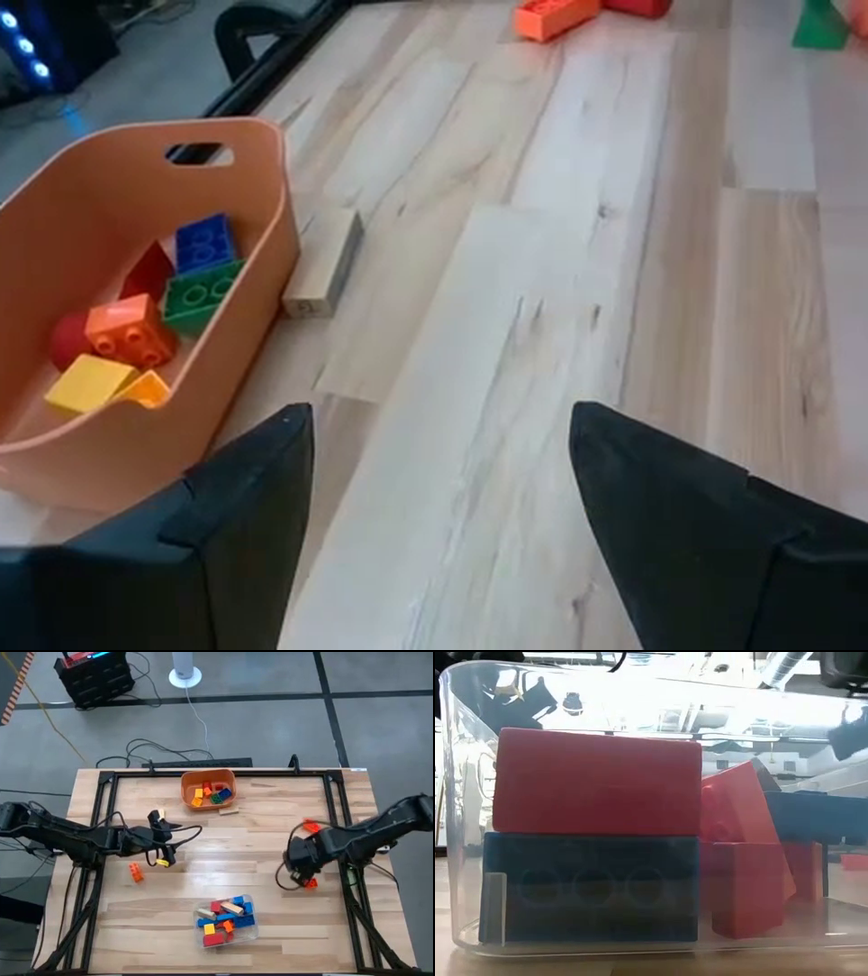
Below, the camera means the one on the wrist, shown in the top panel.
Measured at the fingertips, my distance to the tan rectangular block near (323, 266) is 22.2 cm.
